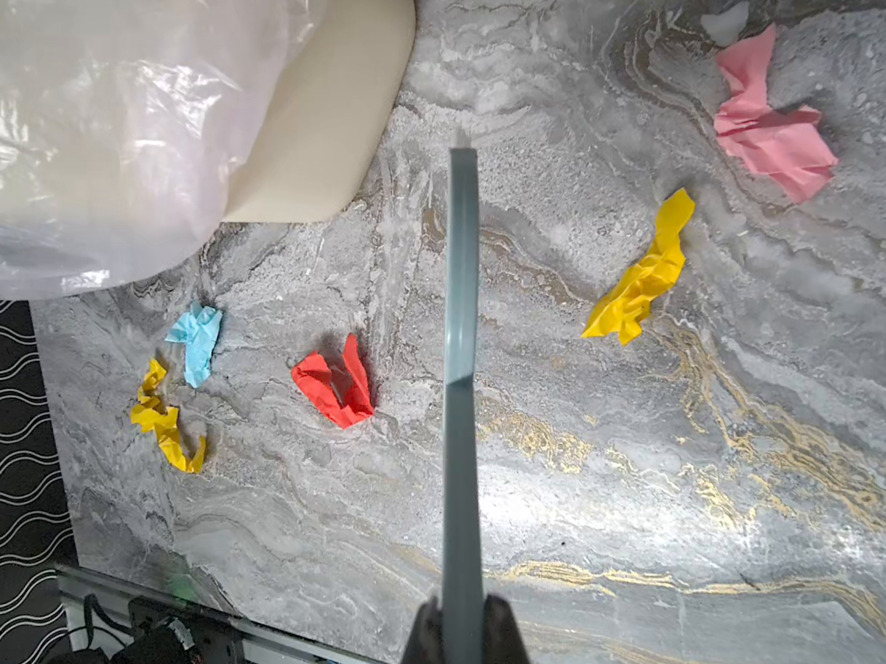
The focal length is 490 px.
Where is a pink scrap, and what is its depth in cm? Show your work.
Pixel: (770, 125)
Edges: (726, 47), (807, 198)
Span in pixels = √((807 − 726)² + (198 − 47)²) = 171 px
Physical span ≈ 7.7 cm
Distance from the camera = focal length × physical span / span in pixels = 490 × 7.7 / 171 = 22.1 cm
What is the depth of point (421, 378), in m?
0.367
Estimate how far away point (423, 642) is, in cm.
8.0
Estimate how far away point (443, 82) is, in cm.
32.7
